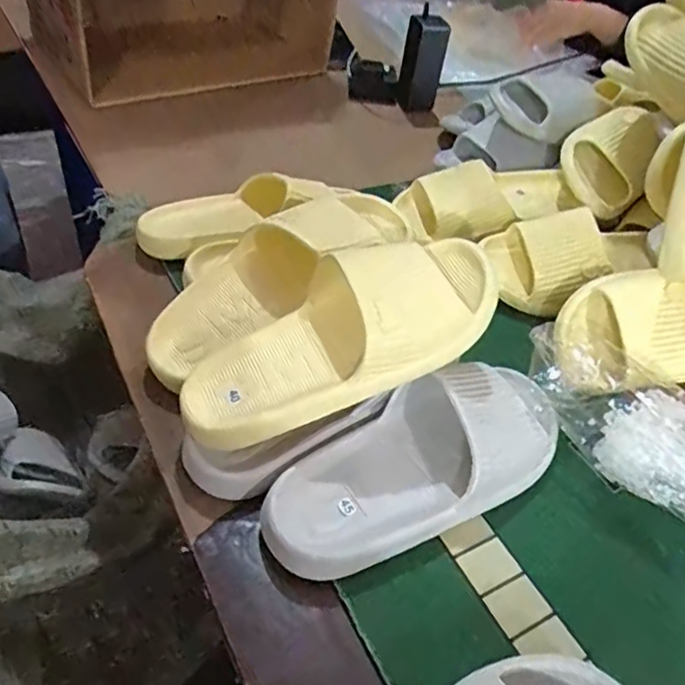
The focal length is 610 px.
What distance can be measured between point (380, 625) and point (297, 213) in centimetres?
32.9

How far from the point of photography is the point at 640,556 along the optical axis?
0.452 m

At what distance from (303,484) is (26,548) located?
292 mm

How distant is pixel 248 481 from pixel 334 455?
0.208 ft

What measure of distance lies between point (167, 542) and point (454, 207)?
0.464 metres

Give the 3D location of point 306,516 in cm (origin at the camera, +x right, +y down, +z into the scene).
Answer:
(-2.4, 11.6, 40.7)

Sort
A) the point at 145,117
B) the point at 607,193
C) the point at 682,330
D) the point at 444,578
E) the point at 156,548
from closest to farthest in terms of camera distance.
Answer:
the point at 444,578 < the point at 682,330 < the point at 156,548 < the point at 607,193 < the point at 145,117

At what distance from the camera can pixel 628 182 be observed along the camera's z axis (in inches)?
27.79

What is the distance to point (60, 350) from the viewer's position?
847 millimetres

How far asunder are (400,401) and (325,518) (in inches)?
4.47

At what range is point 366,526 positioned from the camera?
41.7cm

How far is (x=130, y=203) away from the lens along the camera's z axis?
704 millimetres

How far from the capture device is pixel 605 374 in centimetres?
52.4

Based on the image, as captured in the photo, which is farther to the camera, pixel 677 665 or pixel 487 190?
pixel 487 190

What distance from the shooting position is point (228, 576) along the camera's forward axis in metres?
0.412

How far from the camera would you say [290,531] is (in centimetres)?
39.8

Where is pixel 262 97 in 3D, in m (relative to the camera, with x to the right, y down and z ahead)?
(-0.134, -0.410, 1.022)

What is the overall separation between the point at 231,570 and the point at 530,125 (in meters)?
0.624

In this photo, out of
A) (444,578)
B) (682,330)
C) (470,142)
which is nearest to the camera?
(444,578)

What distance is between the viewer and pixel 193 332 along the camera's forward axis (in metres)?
0.505

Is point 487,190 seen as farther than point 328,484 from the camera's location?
Yes

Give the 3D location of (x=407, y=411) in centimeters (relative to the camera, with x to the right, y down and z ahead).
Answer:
(5.1, 5.3, 47.8)

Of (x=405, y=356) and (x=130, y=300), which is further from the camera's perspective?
(x=130, y=300)
